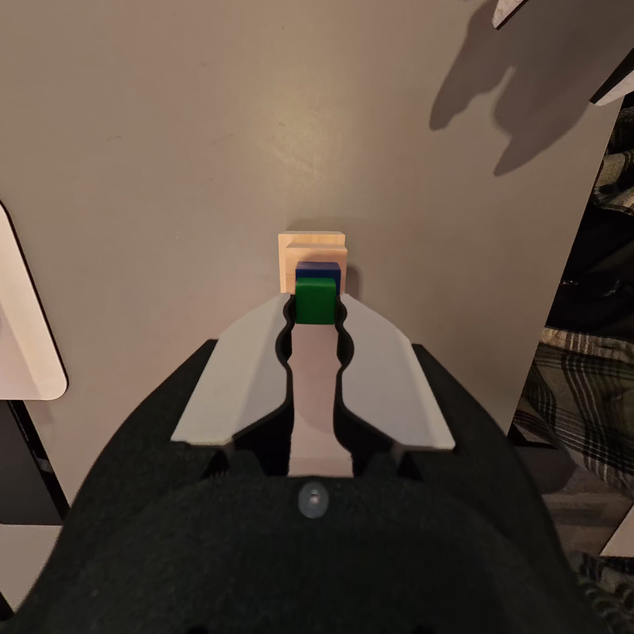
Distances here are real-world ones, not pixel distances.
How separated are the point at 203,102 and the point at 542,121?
274mm

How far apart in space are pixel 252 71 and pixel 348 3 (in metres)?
0.08

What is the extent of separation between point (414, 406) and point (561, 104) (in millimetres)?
293

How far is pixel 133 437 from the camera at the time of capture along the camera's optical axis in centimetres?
6.3

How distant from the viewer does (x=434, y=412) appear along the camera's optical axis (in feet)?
0.23

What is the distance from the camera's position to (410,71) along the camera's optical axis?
0.20 metres

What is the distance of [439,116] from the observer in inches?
8.47

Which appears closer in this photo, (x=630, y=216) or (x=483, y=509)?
(x=483, y=509)

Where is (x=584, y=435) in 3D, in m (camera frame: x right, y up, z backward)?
(0.294, -0.130, -0.292)

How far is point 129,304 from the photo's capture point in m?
0.27

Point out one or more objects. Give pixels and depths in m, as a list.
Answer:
- green cube (315, 301): 0.129 m

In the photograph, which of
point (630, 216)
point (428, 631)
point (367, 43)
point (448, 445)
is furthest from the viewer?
point (630, 216)

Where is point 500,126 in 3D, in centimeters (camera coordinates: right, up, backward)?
(15.0, 15.6, -21.8)

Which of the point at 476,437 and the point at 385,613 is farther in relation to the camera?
the point at 476,437

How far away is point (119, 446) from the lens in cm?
6.1

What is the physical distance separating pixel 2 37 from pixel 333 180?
0.26 m

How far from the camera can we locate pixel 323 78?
20.6 cm

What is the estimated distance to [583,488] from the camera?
1.43 metres
